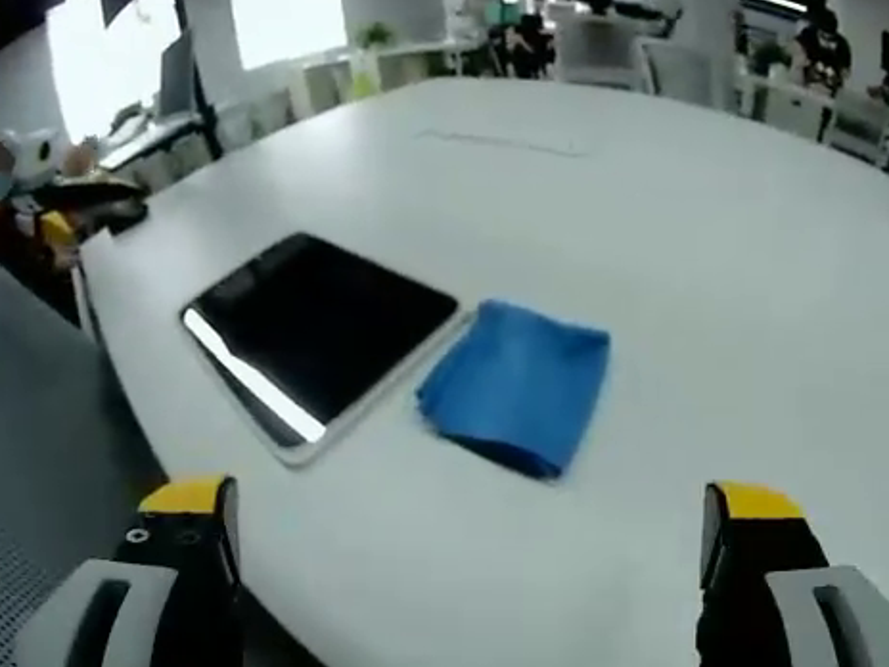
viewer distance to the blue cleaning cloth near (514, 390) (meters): 0.207
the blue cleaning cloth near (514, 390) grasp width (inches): 3.5
